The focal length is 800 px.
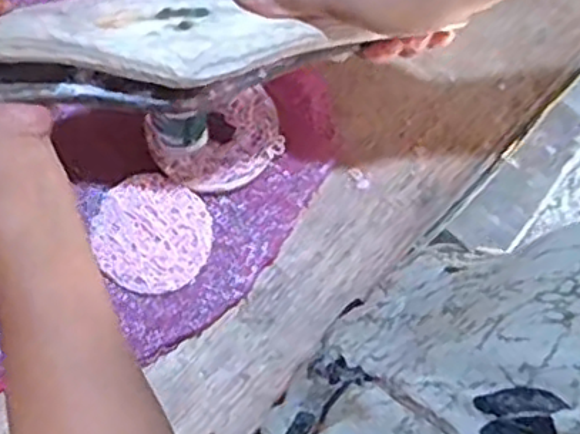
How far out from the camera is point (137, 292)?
0.49 metres

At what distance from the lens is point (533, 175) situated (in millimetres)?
1463

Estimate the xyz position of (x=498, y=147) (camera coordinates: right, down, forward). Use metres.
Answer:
(0.133, -0.046, 0.561)

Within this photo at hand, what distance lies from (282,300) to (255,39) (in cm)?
17.9

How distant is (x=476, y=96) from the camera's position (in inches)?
22.68

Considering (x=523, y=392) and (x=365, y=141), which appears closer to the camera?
(x=523, y=392)

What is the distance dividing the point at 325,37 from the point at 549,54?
0.23 metres

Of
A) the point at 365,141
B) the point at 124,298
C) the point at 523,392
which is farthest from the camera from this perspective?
the point at 365,141

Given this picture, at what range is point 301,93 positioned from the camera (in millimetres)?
543

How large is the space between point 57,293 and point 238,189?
16.4cm

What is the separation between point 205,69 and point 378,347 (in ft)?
0.54

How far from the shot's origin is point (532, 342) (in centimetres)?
32.2

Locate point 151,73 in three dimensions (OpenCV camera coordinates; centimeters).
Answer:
(-7.1, -7.4, 40.3)

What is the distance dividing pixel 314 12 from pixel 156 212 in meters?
0.17

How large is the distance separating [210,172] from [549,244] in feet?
0.75

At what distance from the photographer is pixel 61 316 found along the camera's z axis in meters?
0.39

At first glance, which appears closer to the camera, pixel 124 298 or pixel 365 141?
pixel 124 298

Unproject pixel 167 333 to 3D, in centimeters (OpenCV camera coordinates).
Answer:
(-7.8, 7.4, 49.5)

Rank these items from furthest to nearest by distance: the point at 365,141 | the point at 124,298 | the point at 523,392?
the point at 365,141 > the point at 124,298 > the point at 523,392

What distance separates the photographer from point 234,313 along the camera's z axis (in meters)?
0.51

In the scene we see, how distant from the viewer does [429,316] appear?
0.39 metres

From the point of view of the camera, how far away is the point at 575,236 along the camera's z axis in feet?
1.16
